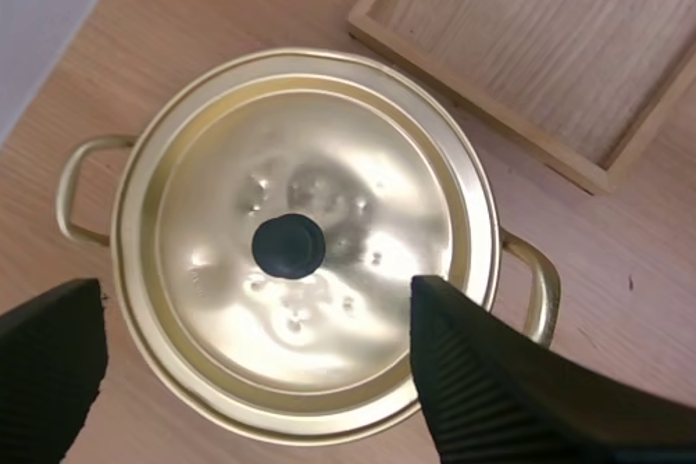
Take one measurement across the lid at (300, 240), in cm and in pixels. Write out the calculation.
True span ≈ 16.9 cm
Edge pixels: (188, 401), (412, 81)
Span in pixels = √((412 - 188)² + (401 - 81)²) = 391 px
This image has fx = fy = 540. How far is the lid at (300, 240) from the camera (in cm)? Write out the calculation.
Distance = focal length × true span / span in pixels = 540 × 16.9 / 391 = 23.3 cm
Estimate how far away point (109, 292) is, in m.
0.324
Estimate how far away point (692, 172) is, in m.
0.275
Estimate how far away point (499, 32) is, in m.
0.288
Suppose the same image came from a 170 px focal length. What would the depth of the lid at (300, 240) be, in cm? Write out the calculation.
Distance = focal length × true span / span in pixels = 170 × 16.9 / 391 = 7.3 cm
